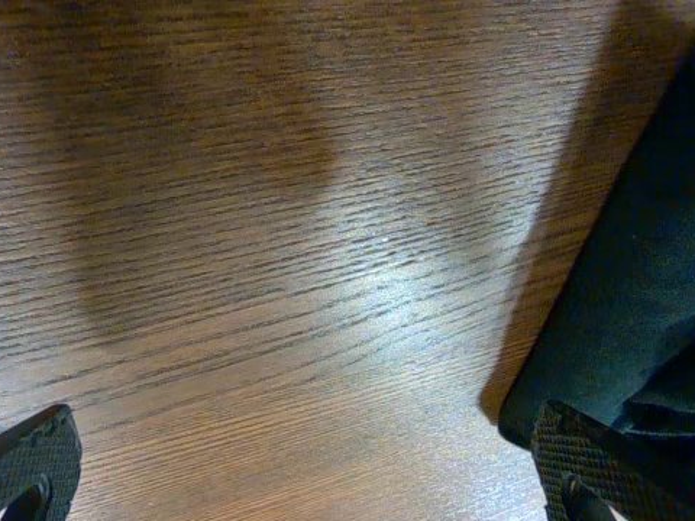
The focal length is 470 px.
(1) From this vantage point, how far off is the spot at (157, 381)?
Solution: Around 113 mm.
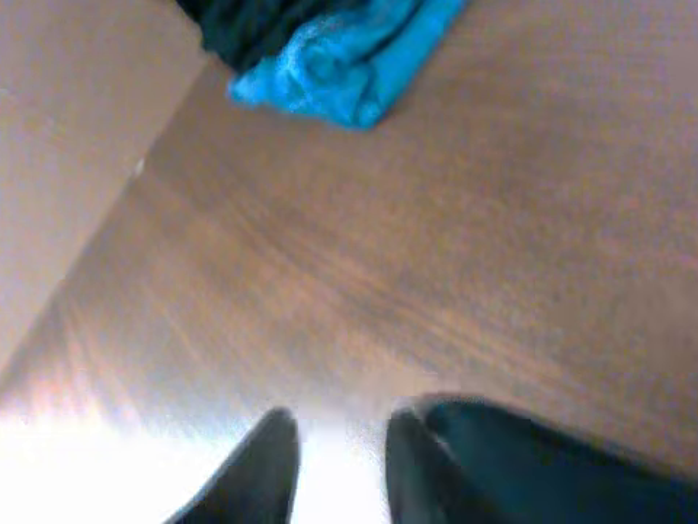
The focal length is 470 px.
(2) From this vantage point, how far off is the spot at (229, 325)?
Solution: Around 370 mm.
